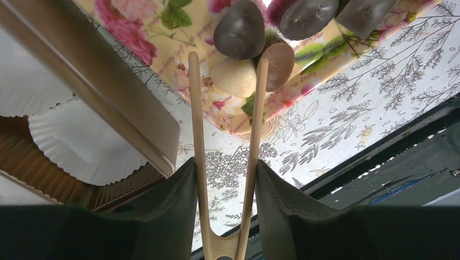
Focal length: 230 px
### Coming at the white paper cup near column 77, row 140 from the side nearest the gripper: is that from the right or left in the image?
Right.

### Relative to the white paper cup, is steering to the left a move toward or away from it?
Toward.

